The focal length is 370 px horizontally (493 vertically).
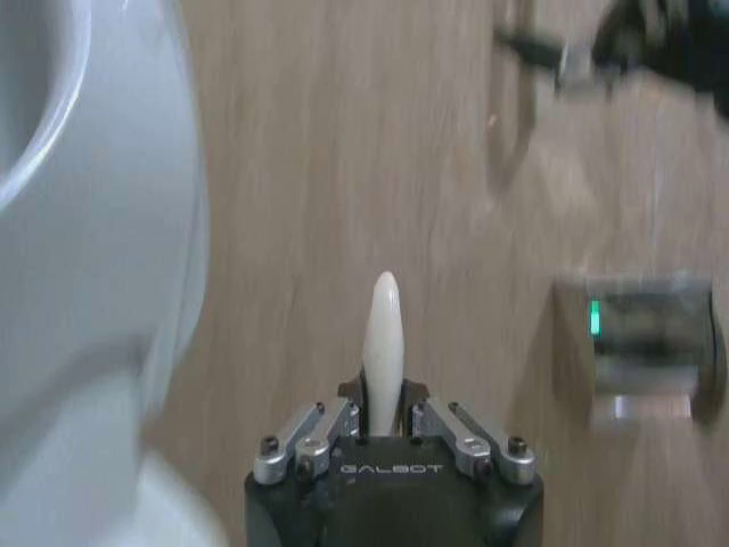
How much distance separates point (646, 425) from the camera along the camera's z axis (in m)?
0.460

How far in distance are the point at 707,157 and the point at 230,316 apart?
65.0 centimetres

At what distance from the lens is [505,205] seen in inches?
19.08

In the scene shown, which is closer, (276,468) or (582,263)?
(276,468)

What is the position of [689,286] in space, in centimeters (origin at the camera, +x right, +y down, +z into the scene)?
(38.4, 0.6, 42.3)

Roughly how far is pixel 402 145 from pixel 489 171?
0.119 metres

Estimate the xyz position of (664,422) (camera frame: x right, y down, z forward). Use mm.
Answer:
(384, 135, 458)

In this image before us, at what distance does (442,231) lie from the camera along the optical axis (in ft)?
1.612

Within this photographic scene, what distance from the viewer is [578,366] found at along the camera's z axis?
0.470 m

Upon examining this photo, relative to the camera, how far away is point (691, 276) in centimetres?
46.0

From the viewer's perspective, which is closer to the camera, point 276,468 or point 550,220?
point 276,468

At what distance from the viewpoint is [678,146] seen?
0.467 meters

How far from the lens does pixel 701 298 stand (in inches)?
16.45

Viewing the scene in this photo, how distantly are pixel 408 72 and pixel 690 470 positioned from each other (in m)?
0.525

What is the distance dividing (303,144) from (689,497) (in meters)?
0.602

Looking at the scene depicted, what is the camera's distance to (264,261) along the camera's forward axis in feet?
1.685

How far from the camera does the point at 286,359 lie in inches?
19.91

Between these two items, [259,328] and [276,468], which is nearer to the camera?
[276,468]

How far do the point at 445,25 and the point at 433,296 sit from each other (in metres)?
0.279

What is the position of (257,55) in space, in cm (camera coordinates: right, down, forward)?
(-14.8, -24.0, 52.4)

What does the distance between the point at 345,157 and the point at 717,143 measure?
482 mm
